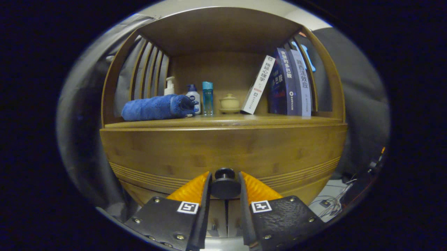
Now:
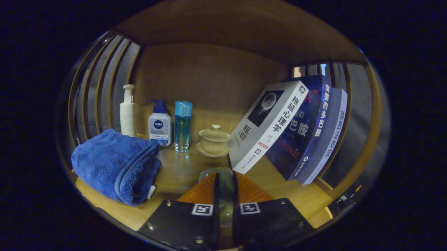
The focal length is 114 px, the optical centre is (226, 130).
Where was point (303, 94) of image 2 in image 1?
[272, 61]
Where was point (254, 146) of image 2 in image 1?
[252, 91]
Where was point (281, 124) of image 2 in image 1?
[264, 77]
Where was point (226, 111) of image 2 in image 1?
[235, 89]
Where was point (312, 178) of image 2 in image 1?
[307, 109]
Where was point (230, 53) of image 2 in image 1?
[229, 55]
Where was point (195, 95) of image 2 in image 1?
[213, 82]
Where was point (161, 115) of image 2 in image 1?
[193, 92]
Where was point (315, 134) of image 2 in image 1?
[288, 76]
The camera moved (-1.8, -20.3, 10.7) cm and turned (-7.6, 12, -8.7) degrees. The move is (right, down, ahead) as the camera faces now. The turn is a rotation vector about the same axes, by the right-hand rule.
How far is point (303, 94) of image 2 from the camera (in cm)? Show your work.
In image 1: (272, 61)
Lens distortion: too large to triangulate
Estimated depth ≈ 18.1 cm
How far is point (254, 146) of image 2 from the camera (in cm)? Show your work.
In image 1: (252, 91)
Lens distortion: too large to triangulate
Estimated depth ≈ 20.5 cm
